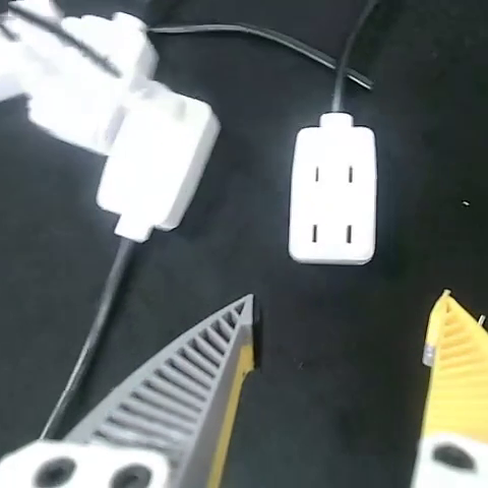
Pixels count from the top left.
1. The arm sets a ruler down so it separates the white adapter block at column 156, row 163 from the white outlet socket at column 332, row 192. Which side of the ruler is the white outlet socket at column 332, row 192 on in the image, left or right?
right
2. If a cursor that belongs on the white adapter block at column 156, row 163 sat on the white outlet socket at column 332, row 192 instead, which way would it be off, left or right?
right
